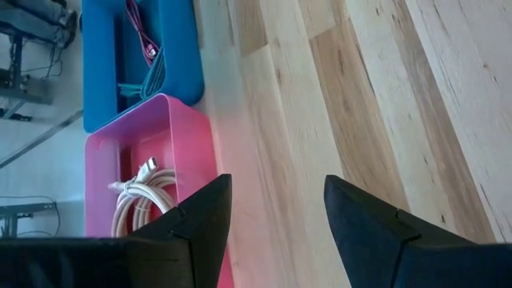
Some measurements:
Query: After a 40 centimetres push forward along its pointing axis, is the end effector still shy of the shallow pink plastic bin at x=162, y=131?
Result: No
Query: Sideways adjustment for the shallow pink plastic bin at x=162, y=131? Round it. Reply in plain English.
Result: My estimate is 15 centimetres left.
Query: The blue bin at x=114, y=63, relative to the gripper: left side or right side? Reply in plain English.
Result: From what I can see, left.
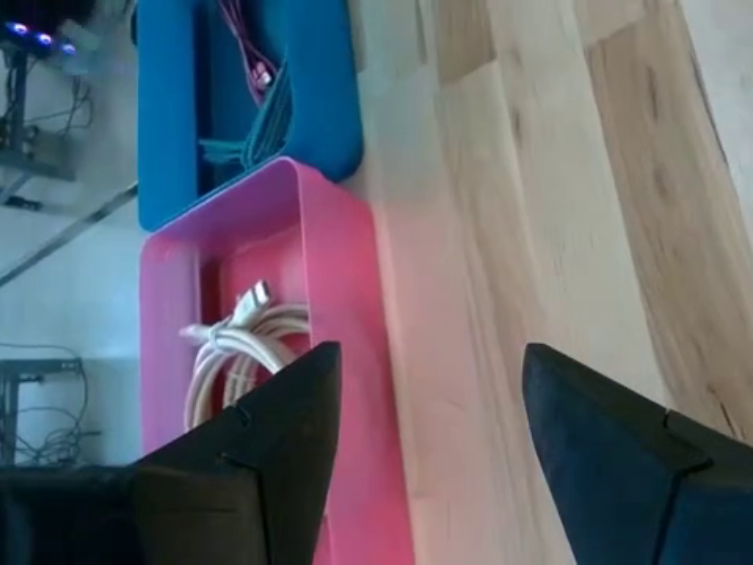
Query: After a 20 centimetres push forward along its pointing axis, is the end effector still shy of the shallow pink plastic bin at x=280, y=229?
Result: Yes
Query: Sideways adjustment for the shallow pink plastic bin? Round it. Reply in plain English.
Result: My estimate is 9 centimetres left.
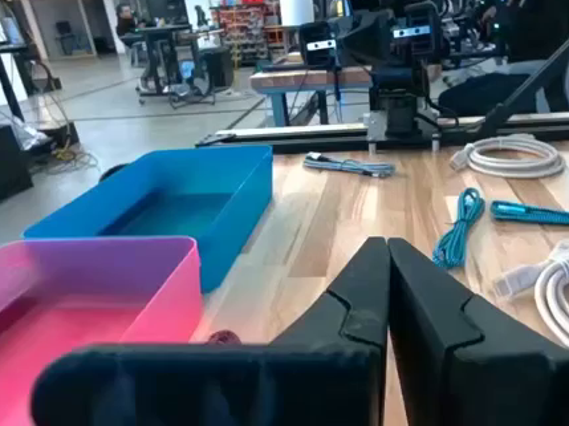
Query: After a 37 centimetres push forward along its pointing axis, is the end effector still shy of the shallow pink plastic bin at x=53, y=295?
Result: No
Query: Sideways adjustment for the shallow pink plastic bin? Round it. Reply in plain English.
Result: My estimate is 29 centimetres left.
